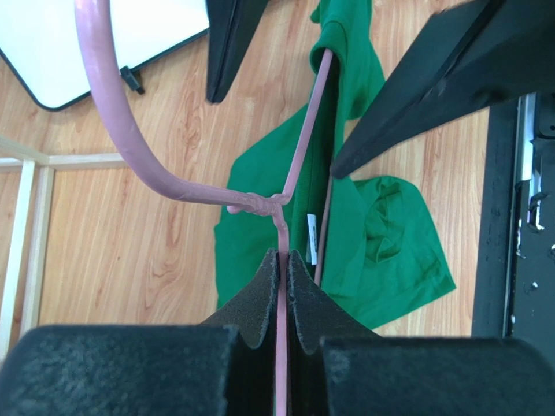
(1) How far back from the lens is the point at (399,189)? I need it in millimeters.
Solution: ~428 millimeters.
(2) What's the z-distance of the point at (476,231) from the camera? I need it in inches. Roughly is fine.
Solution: ~16 inches.
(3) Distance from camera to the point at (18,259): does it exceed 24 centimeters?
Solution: Yes.
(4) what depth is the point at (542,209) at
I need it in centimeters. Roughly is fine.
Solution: ~41 centimeters.
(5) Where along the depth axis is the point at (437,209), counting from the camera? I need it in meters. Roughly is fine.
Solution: ~0.43 meters.
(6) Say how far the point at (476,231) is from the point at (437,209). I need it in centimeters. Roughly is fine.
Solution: ~5 centimeters.
